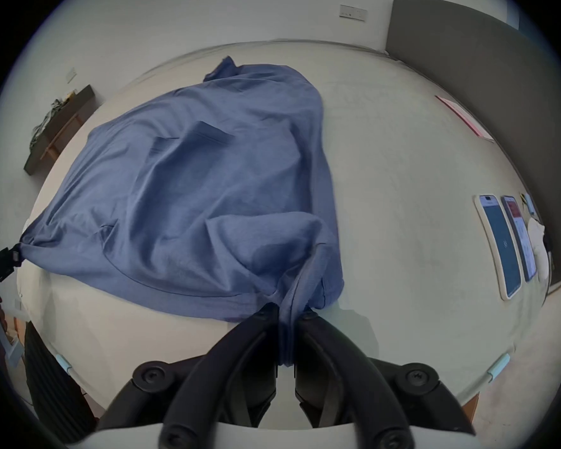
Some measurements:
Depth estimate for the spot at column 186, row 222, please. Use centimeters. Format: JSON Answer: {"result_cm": 16.3}
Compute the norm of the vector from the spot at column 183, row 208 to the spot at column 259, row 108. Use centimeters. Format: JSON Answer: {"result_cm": 17.6}
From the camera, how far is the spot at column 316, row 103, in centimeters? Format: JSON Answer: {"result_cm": 22.9}
